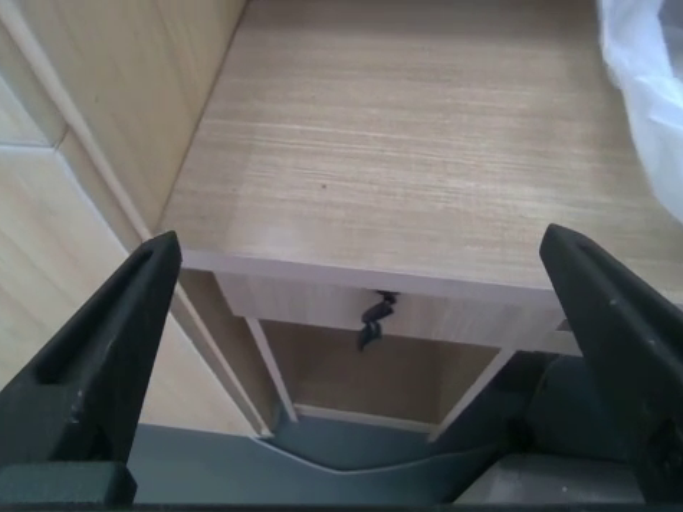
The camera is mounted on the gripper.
* **further back: the spot at pixel (610, 380) or the spot at pixel (225, 209):** The spot at pixel (225, 209).
* **further back: the spot at pixel (299, 312) or the drawer handle at (376, 317):** The spot at pixel (299, 312).
* **further back: the spot at pixel (84, 414) or the spot at pixel (189, 104):** The spot at pixel (189, 104).
* **further back: the spot at pixel (492, 108) or the spot at pixel (516, 282):** The spot at pixel (492, 108).
